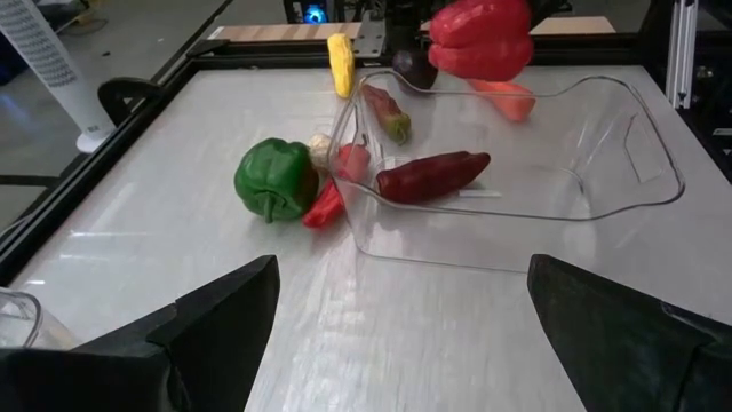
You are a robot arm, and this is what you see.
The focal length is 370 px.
Input: Distance of pixel x=553, y=144 from the lens, in centimeters?
Output: Roughly 44.3 centimeters from the viewpoint.
Input: Determine the distance from pixel x=544, y=395 to pixel x=553, y=144. Answer in centimeters.
Output: About 29.3 centimeters.
Input: In terms of distance from the camera, by what margin does pixel x=361, y=41 exceed pixel x=243, y=174, in centimeters?
Output: Depth difference is 27.1 centimeters.
Input: Which lies at the greater depth: pixel x=140, y=196 or pixel x=56, y=68?
Output: Pixel x=56, y=68, it's more distant.
Input: What's the depth to pixel x=544, y=395, in centimeters?
Output: Depth: 26.3 centimeters.
